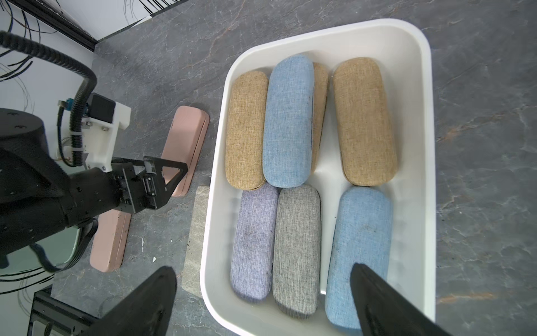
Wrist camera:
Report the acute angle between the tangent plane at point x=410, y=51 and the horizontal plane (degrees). 78
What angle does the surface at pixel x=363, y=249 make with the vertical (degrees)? 77
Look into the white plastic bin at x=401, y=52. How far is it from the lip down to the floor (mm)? 69
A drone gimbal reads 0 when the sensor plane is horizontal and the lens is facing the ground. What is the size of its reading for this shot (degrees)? 23
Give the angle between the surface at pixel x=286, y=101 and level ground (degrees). 4
